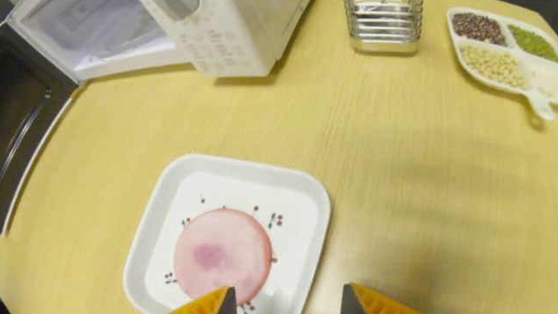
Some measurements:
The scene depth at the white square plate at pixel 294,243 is 175 millimetres.
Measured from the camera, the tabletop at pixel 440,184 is 174 millimetres away.
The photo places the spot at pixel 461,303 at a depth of 127 millimetres.
